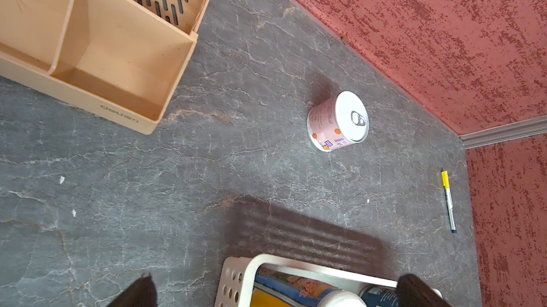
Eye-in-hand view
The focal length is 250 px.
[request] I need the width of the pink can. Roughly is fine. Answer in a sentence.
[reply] I'd estimate 7 centimetres.
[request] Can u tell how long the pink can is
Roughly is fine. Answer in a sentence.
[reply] I'd say 10 centimetres.
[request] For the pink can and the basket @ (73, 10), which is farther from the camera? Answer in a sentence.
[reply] The pink can is further.
